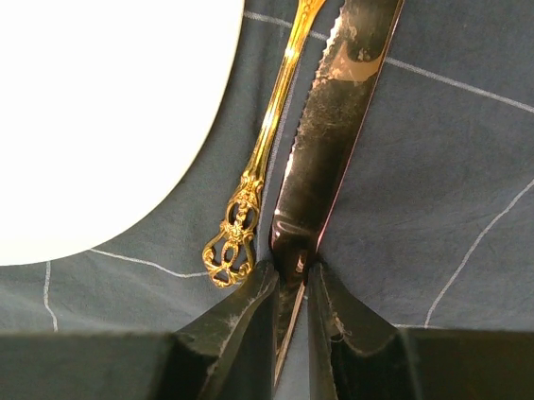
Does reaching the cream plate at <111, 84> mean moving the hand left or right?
left
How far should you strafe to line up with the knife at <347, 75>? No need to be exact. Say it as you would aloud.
right seventeen millimetres
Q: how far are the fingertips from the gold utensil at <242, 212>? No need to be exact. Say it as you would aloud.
thirty-one millimetres
